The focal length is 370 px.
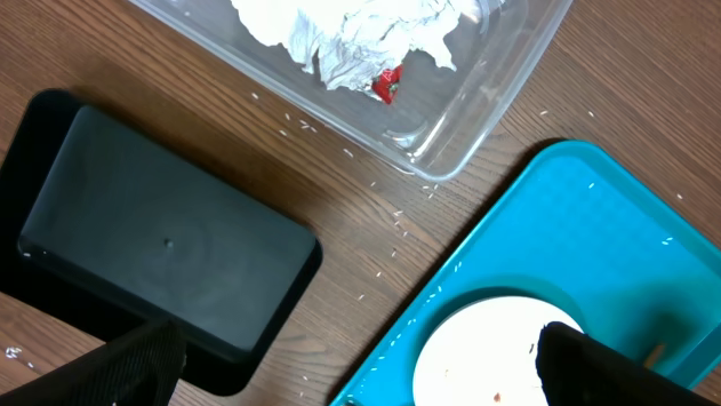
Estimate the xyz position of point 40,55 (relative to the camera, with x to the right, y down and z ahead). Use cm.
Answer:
(-28.6, -13.2, 33.1)

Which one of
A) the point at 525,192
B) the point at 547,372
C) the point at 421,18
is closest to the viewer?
the point at 547,372

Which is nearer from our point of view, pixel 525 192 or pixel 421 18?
pixel 421 18

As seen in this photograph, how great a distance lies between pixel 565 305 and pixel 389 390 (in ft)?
0.677

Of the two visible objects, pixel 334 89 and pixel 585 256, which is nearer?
pixel 334 89

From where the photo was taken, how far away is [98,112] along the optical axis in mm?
337

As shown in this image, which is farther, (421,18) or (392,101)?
(392,101)

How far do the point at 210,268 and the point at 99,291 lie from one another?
11.5 centimetres

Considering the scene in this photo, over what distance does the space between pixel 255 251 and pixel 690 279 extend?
449 millimetres

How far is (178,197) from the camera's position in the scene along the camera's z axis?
1.156ft

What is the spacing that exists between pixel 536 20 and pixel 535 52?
111 millimetres

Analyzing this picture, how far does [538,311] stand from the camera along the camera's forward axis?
37.5 centimetres

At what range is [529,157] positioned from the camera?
358 mm

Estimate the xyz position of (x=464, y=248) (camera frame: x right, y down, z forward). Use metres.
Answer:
(0.102, 0.045, 0.364)

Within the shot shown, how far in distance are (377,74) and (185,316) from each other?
0.300 m

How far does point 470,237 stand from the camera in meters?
0.358

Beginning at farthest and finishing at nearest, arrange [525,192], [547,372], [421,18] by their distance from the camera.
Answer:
[525,192] > [421,18] > [547,372]

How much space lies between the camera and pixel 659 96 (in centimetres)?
35.1

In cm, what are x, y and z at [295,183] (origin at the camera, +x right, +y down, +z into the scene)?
(-6.2, -1.9, 35.7)

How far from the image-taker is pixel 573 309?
15.16 inches

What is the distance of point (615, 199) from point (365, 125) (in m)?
0.258

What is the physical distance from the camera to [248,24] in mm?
317

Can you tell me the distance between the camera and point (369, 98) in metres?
0.341
